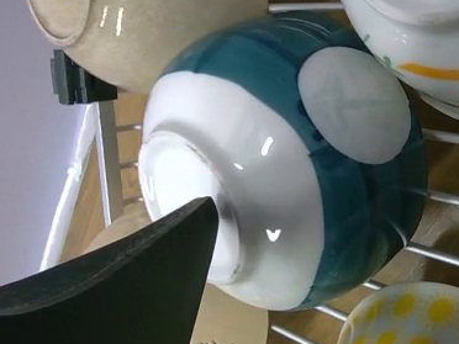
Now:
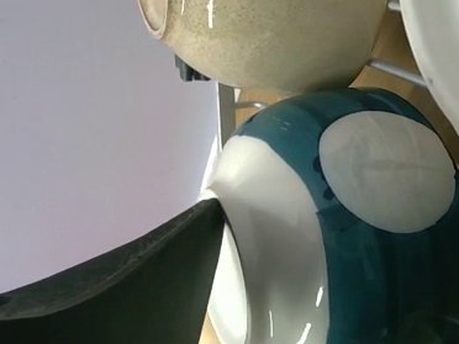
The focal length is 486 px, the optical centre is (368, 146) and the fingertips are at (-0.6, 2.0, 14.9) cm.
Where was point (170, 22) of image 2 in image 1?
[89, 24]
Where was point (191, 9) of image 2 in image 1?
[111, 10]
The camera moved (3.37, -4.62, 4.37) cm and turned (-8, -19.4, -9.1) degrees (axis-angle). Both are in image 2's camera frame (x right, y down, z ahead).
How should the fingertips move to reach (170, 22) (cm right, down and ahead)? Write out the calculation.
Match in image 1: (89, 24)
Lens distortion: small
With the camera's turn undone = (89, 24) rotated by (8, 19.4, 9.1) degrees = (295, -60)
Parallax in x = 295 - 170 = 125 px
Pixels from centre = 295 - 368 = -73 px
Depth = (focal length · move right - pixels from centre · move ahead) / parallax = (486 · 3.37 - (-73) · 4.37) / 125 = (1637.82 - (-319.01)) / 125 = 1956.83 / 125 = 15.7 cm
Right of the camera = (x - centre x) · depth / focal length = (170 - 368) · 15.7 / 486 = -6.4 cm
Down from the camera = (y - centre y) · depth / focal length = (22 - 146) · 15.7 / 486 = -4.0 cm
Offset = (right, down, depth) - fingertips = (-6.4, -4.0, 15.7) - (-0.6, 2.0, 14.9) = (-5.8, -6.0, 0.8) cm
Between the fingers? no
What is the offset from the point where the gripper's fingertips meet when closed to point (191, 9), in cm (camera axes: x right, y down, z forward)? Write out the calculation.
Match in image 1: (111, 10)
Lens distortion: small
With the camera's turn undone = (111, 10) rotated by (8, 19.4, 9.1) degrees = (315, -73)
Parallax in x = 315 - 191 = 124 px
Pixels from centre = 315 - 368 = -53 px
Depth = (focal length · move right - pixels from centre · move ahead) / parallax = (486 · 3.37 - (-53) · 4.37) / 124 = (1637.82 - (-231.61)) / 124 = 1869.43 / 124 = 15.1 cm
Right of the camera = (x - centre x) · depth / focal length = (191 - 368) · 15.1 / 486 = -5.5 cm
Down from the camera = (y - centre y) · depth / focal length = (9 - 146) · 15.1 / 486 = -4.3 cm
Offset = (right, down, depth) - fingertips = (-5.5, -4.3, 15.1) - (-0.6, 2.0, 14.9) = (-4.9, -6.3, 0.2) cm
Between the fingers? no
